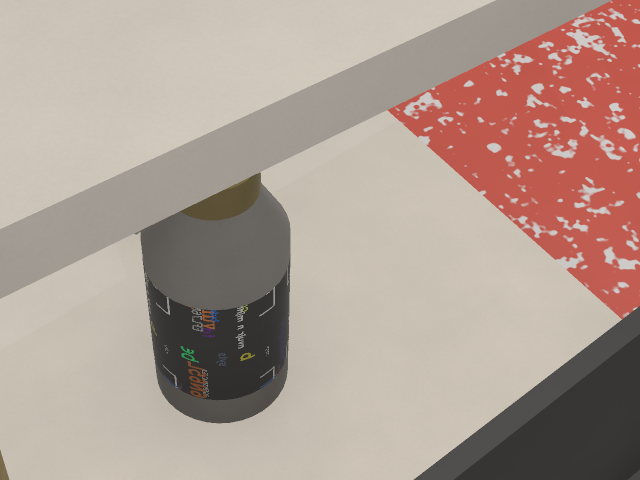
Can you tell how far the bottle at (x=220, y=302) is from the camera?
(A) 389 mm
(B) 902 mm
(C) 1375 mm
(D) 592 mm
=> (A)
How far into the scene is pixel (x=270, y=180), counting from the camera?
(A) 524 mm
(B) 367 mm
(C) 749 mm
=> (A)
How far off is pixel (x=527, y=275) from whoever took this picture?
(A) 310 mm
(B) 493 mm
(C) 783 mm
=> (B)
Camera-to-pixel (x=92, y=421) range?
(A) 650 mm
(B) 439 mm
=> (B)
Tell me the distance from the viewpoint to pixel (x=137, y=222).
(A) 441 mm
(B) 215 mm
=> (B)
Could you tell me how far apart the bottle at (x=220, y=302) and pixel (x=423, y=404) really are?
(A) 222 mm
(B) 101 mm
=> (B)
